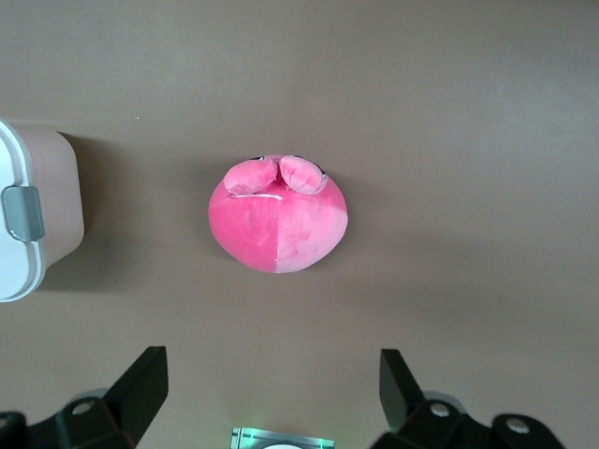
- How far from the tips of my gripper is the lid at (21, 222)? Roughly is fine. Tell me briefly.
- Around 16 in, I'd say.
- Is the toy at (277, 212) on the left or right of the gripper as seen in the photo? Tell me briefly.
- Left, that's it.
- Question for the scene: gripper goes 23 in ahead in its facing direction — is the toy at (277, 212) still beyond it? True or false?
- false
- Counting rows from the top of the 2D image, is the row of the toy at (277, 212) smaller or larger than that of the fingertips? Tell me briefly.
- The row number is smaller for the toy at (277, 212).
